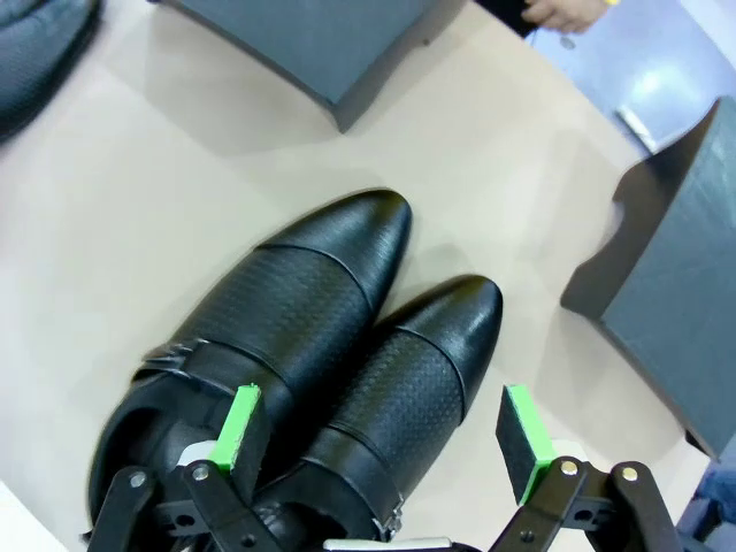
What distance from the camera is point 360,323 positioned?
0.755ft

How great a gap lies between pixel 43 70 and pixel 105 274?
0.610 ft

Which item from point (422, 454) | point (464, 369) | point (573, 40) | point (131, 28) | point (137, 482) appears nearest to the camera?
point (137, 482)

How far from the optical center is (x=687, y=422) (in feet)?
0.826

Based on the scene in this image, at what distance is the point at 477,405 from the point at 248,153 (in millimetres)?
241

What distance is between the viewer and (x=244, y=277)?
22.3 centimetres

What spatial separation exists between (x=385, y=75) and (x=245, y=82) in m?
0.106

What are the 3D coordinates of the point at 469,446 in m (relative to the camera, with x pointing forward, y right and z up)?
(0.277, 0.072, -0.116)

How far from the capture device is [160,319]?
25.3cm

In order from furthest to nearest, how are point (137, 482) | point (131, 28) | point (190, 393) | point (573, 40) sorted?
point (573, 40) → point (131, 28) → point (190, 393) → point (137, 482)

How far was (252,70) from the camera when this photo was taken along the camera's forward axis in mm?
284

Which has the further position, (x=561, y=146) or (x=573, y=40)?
(x=573, y=40)

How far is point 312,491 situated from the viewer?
16.2 centimetres

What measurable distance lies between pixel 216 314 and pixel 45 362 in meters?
0.163

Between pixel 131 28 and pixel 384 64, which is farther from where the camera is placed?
pixel 131 28

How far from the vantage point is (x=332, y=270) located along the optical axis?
0.750 ft

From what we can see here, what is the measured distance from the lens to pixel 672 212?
23.3 centimetres

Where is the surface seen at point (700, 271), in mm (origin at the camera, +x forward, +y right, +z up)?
(235, 242, 9)

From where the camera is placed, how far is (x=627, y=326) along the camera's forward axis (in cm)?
23.9

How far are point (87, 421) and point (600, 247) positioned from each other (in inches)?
16.60

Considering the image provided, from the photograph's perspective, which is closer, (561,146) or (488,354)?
(488,354)

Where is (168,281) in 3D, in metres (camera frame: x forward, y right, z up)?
(0.257, -0.134, 0.002)

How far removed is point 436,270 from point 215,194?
0.532 feet
